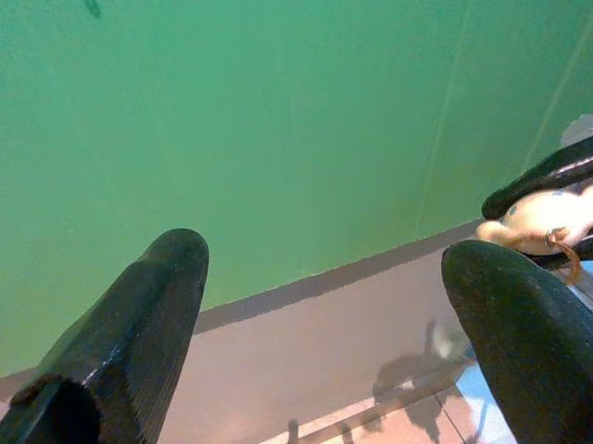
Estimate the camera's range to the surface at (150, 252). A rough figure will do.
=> About 9 cm from the camera.
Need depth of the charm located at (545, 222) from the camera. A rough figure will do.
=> That's 16 cm.
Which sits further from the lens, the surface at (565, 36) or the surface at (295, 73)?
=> Farther: the surface at (565, 36)
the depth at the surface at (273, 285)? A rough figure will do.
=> Looks like 39 cm.
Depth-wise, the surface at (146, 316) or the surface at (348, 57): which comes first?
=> The surface at (146, 316) is in front.
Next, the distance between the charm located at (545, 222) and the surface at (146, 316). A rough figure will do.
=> Roughly 16 cm.
